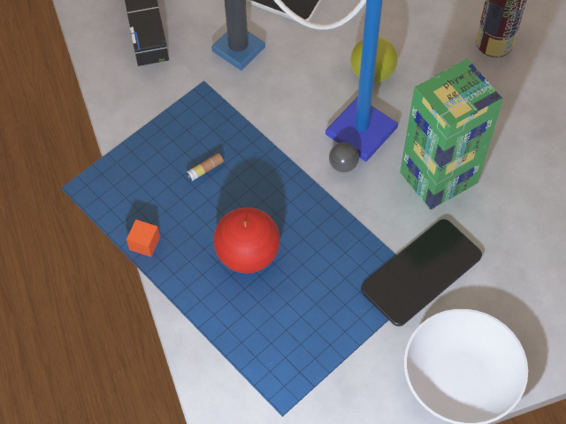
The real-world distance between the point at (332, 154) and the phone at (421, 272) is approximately 0.19 meters.
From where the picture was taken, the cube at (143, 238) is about 1.35 meters away.
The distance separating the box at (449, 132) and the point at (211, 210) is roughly 0.34 meters.
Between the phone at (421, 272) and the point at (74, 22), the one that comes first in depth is the phone at (421, 272).
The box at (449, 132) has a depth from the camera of 1.24 meters.
